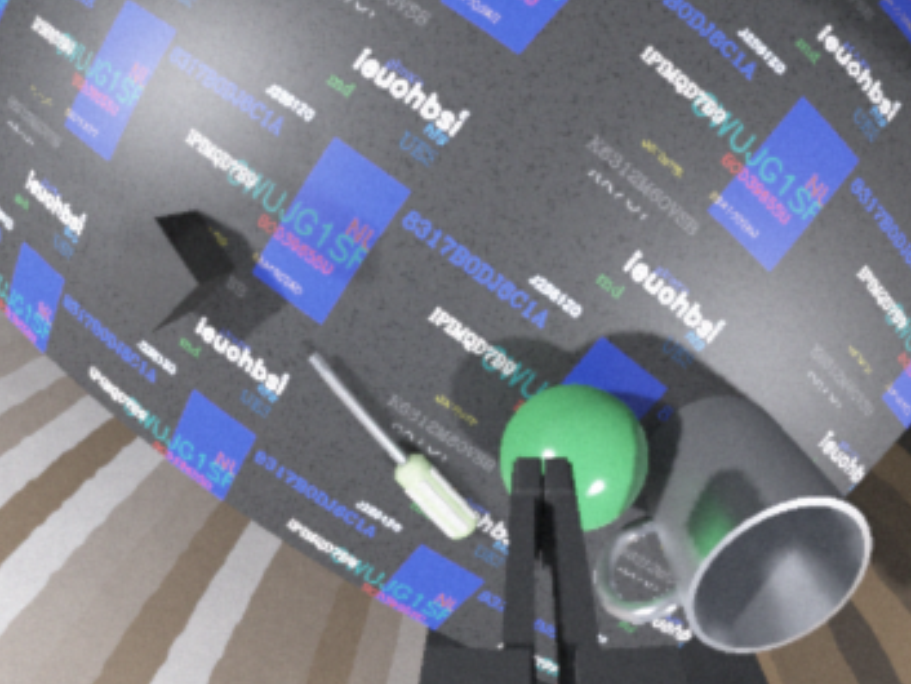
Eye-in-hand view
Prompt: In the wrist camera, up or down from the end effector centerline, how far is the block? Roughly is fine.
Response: Move 2 in up.

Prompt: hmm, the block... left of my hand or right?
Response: left

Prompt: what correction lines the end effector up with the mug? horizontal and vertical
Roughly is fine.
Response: 3 in to the right and 1 in down, roughly.

